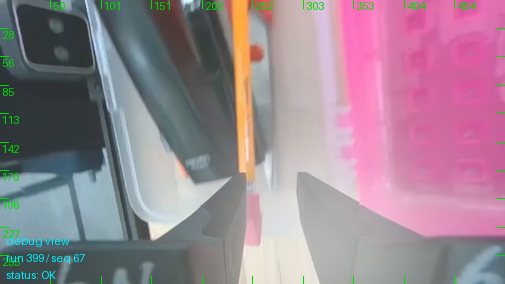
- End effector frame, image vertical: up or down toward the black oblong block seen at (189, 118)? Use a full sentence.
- To aim directly at the black oblong block seen at (189, 118), the end effector must shift, in its own camera frame, up.
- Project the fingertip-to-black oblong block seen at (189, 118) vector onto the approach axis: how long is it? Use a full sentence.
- Looking down the gripper's axis, the fingertips are behind the black oblong block seen at (189, 118) by 0.026 m.
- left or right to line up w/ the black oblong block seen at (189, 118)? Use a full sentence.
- The black oblong block seen at (189, 118) lies to the gripper's left.
